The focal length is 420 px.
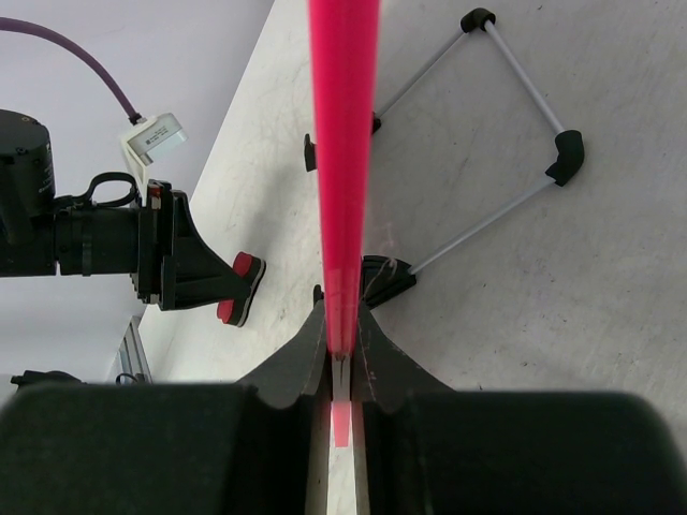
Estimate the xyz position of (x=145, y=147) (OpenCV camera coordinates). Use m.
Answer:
(-0.157, -0.091, 0.327)

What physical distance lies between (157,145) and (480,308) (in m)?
0.276

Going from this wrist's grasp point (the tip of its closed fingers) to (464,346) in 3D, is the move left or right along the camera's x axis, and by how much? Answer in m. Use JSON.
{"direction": "right", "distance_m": 0.060}

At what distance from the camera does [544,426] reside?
0.031 metres

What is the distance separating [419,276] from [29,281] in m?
0.726

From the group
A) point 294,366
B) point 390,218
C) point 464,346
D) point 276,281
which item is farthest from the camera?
point 276,281

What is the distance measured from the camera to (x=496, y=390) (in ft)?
0.613

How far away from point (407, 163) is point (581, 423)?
268 mm

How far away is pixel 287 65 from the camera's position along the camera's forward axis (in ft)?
1.842

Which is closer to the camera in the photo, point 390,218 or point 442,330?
point 442,330

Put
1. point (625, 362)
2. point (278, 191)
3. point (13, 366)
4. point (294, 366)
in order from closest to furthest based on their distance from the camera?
point (294, 366)
point (625, 362)
point (278, 191)
point (13, 366)

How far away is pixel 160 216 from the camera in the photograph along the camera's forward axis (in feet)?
1.077

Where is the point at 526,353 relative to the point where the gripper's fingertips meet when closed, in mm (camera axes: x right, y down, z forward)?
(80, 22, 31)

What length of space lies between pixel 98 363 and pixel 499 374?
81.8cm

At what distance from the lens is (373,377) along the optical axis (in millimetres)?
84

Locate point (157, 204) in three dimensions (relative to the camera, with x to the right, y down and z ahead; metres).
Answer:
(-0.146, -0.046, 0.325)

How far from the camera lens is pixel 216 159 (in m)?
0.699

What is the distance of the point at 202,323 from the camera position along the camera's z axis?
0.502 metres

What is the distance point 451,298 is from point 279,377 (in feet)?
0.511

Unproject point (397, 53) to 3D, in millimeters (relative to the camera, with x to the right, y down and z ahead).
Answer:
(43, -172, 341)

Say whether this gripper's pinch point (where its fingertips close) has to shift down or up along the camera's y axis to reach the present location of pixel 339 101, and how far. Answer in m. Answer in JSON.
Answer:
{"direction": "up", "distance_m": 0.038}

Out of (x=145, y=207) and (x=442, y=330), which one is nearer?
(x=442, y=330)

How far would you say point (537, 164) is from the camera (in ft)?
0.672

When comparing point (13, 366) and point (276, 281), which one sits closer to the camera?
point (276, 281)

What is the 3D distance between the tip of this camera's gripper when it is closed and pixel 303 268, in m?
0.209

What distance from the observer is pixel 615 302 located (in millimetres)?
159

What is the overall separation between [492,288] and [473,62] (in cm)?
15.3
